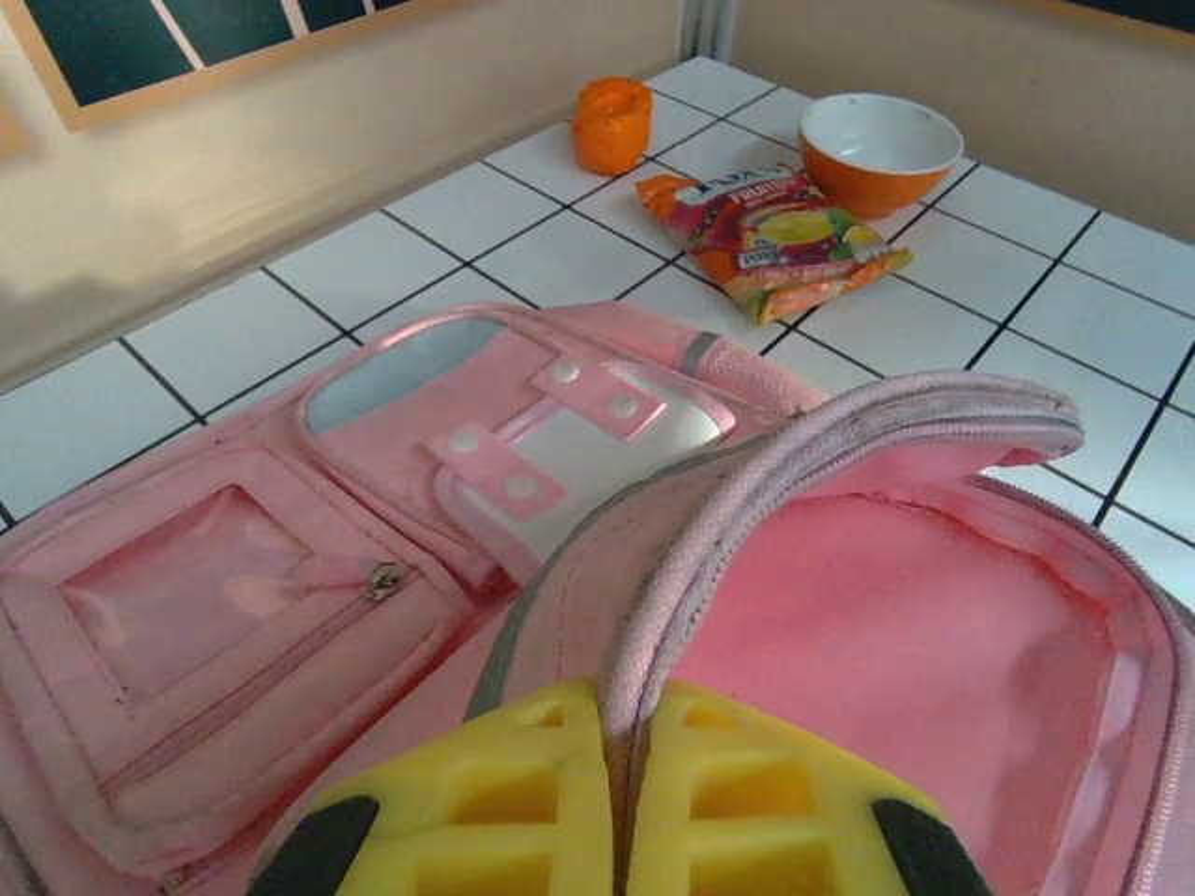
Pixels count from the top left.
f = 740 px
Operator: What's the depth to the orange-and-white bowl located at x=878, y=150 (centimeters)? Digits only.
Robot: 57.8
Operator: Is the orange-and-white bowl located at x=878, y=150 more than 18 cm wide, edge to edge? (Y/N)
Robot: N
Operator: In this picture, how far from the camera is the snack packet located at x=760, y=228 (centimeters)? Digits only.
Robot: 48.8
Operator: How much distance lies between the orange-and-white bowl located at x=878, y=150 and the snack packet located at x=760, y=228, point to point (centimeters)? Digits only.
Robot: 17.0
